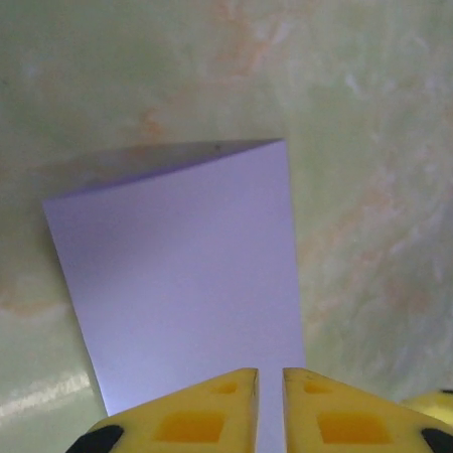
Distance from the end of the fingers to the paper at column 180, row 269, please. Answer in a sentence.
The paper at column 180, row 269 is located 6.1cm from the end effector's fingertips.
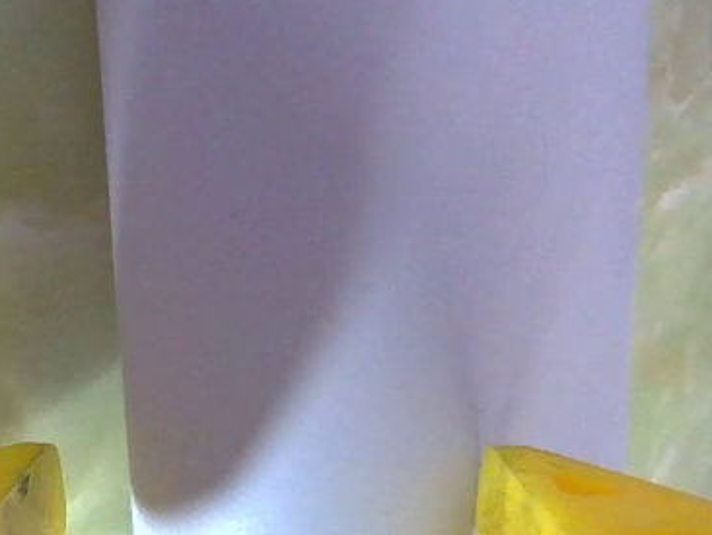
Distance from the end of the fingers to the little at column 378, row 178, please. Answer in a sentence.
The little at column 378, row 178 is located 3.5cm from the end effector's fingertips.
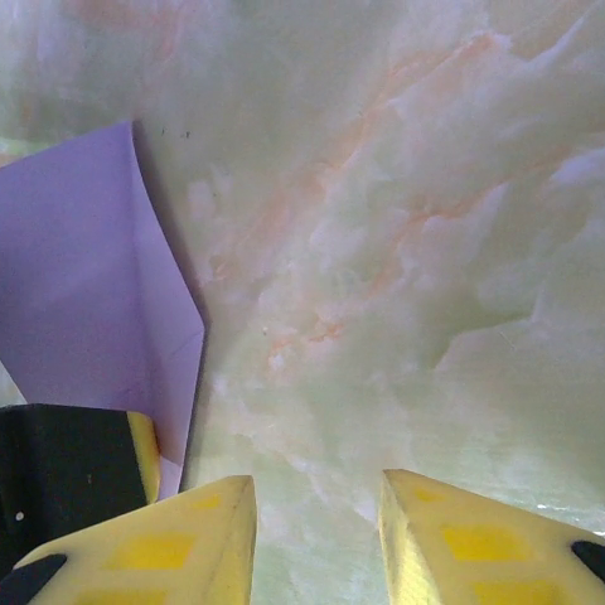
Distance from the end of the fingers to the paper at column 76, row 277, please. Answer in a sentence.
The paper at column 76, row 277 is located 15.7cm from the end effector's fingertips.
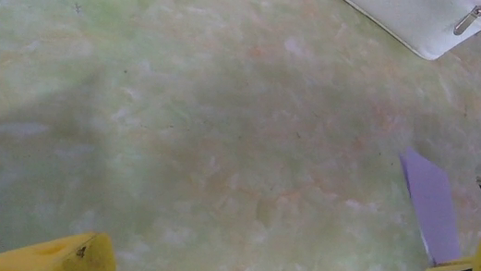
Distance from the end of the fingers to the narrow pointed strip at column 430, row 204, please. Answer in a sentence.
The narrow pointed strip at column 430, row 204 is located 29.8cm from the end effector's fingertips.
